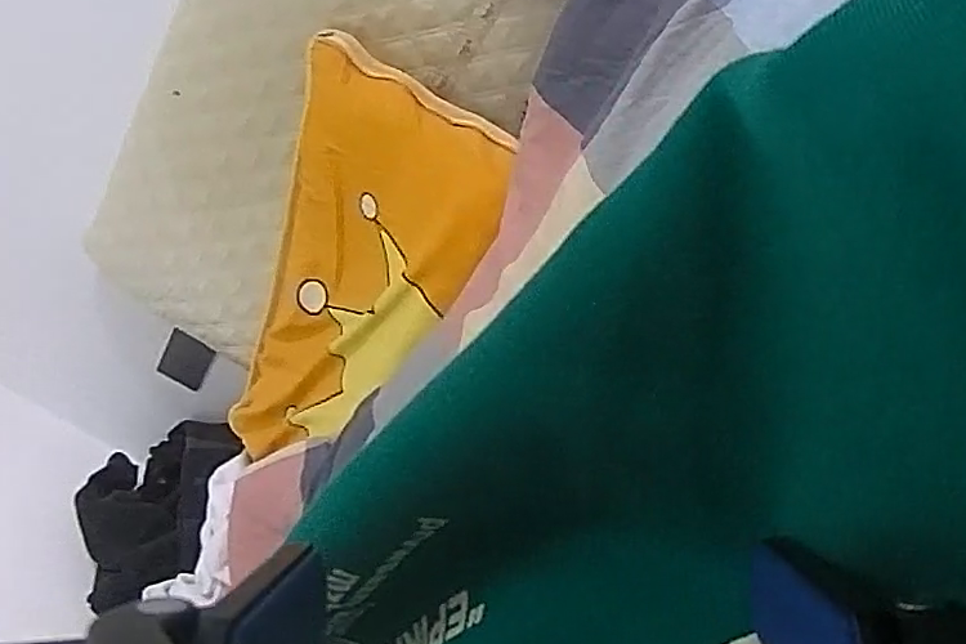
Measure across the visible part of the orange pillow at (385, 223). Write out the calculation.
Real span ≈ 40.7 cm
Edge pixels: (343, 426), (415, 80)
Span in pixels = sqrt((415 - 343)^2 + (426 - 80)^2) = 353 px
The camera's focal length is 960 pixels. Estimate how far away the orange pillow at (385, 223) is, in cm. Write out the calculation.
Distance = focal length * real span / span in pixels = 960 * 40.7 / 353 = 110.7 cm
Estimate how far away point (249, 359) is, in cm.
141.1
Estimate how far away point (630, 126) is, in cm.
71.1
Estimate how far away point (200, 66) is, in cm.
118.2
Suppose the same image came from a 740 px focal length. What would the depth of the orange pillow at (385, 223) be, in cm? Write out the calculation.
Distance = focal length * real span / span in pixels = 740 * 40.7 / 353 = 85.3 cm
